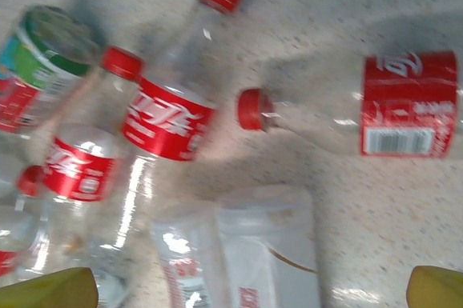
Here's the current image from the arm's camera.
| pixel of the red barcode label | (408, 104) |
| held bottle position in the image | can't see any held bottle |
